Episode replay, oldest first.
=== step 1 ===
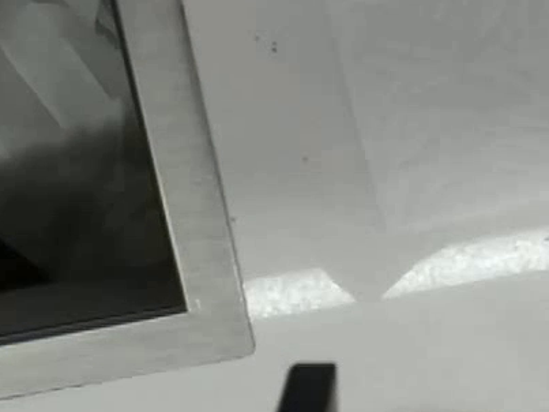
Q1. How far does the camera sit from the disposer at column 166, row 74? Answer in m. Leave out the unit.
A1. 0.293

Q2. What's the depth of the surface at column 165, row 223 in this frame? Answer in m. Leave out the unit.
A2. 0.300

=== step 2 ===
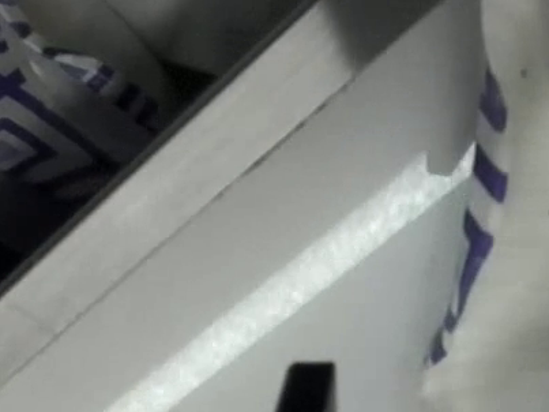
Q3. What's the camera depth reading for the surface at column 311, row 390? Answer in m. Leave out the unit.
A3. 0.143

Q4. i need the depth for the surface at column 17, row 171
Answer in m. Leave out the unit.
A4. 0.487

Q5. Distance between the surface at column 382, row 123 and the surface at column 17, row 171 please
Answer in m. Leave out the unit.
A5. 0.299

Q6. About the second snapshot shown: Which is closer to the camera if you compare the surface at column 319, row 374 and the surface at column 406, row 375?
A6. surface at column 319, row 374

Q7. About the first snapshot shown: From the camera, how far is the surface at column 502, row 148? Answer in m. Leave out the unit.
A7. 0.286

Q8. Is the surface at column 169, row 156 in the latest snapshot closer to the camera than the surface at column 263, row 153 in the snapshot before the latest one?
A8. yes

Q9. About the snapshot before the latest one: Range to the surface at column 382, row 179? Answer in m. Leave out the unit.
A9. 0.291

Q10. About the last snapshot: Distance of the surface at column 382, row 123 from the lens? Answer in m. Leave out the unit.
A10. 0.223

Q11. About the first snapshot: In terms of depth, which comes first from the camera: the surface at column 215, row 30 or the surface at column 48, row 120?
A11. surface at column 215, row 30

